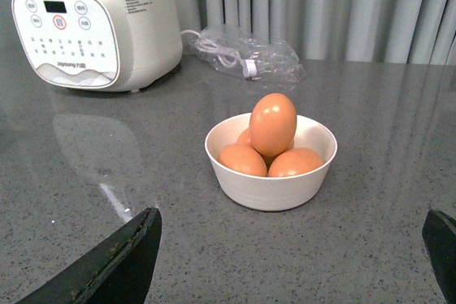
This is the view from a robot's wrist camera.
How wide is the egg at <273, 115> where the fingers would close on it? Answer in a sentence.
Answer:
My estimate is 0.041 meters.
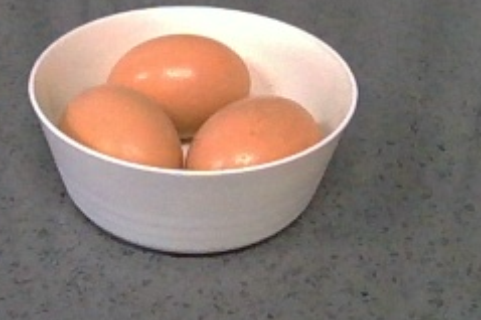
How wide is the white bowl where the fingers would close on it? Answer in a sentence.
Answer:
My estimate is 0.104 meters.
